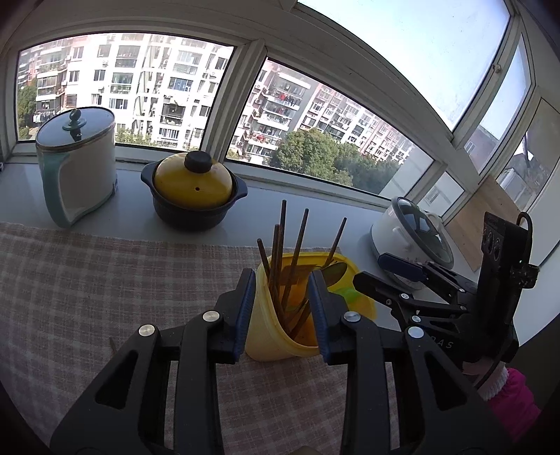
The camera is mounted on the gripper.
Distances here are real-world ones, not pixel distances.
**Question:** Can you estimate how far pixel (x=387, y=122) is from pixel (x=206, y=315)?
**Answer:** around 27.4 inches

**Question:** How far from pixel (x=237, y=242) is pixel (x=376, y=196)?
**Answer:** around 26.7 inches

**Question:** Does the camera see pixel (x=237, y=242) at a greater distance than pixel (x=461, y=239)?
**Answer:** no

**Question:** How much distance separates the camera from pixel (x=387, y=122)?
**Answer:** around 22.1 inches

**Question:** Straight-line distance, pixel (x=461, y=239) to pixel (x=194, y=193)?
**Answer:** around 64.9 inches

**Question:** Camera-to-pixel (x=376, y=196) range?
**Answer:** around 33.4 inches

**Question:** In this picture, how far from the camera is pixel (x=194, y=193)?
**Answer:** around 12.5 inches

